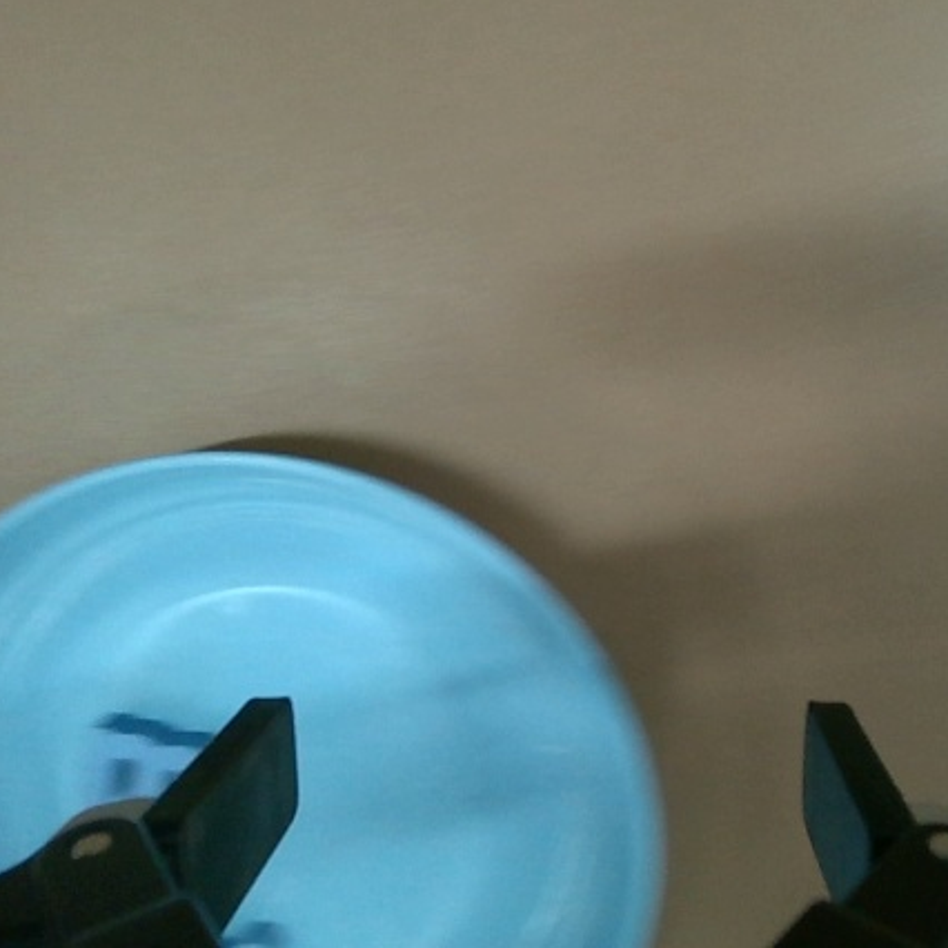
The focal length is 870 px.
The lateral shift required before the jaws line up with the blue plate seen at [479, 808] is 2.3 centimetres to the left.
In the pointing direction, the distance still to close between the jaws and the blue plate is 6.4 centimetres.
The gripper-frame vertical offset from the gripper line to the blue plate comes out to 4.8 centimetres down.
